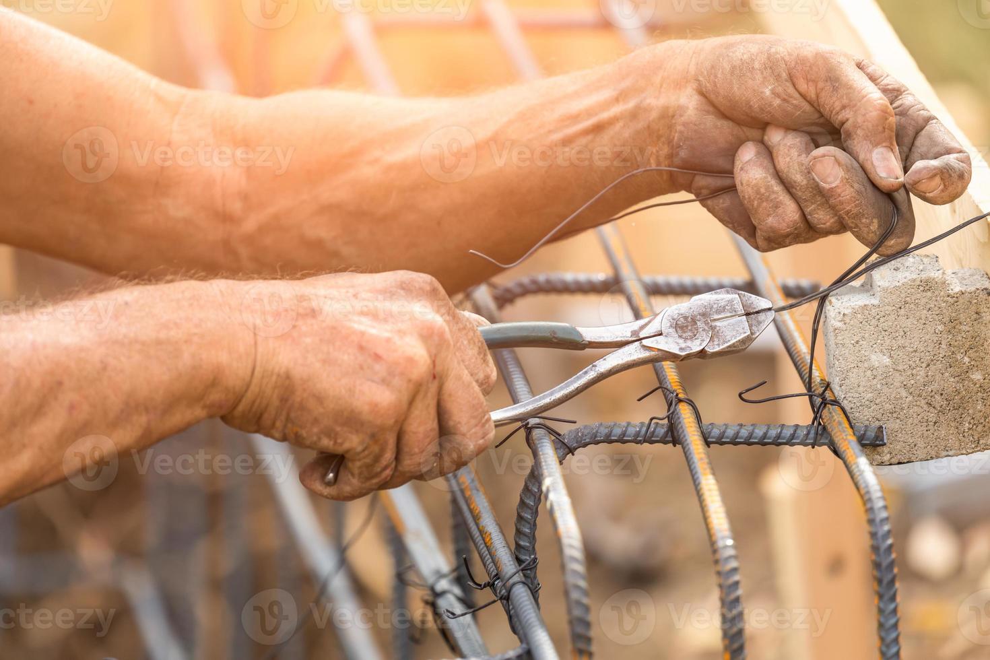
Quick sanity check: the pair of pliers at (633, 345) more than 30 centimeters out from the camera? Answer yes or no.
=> yes
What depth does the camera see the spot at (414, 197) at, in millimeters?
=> 857
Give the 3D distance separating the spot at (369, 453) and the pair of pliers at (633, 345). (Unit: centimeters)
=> 14.4
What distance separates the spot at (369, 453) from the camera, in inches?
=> 25.6
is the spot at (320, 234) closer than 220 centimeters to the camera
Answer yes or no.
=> yes
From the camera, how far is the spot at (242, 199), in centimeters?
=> 87.2
